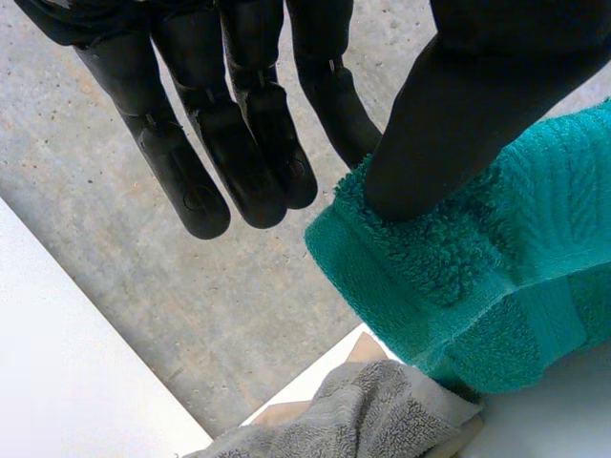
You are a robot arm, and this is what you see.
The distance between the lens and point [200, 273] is 621 mm.
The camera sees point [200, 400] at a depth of 628 mm.
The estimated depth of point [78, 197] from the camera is 606 mm.
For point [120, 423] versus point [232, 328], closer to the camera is point [120, 423].
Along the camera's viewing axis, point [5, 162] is 597 mm out.
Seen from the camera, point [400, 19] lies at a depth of 625 mm.
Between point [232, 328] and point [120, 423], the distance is 203 mm.
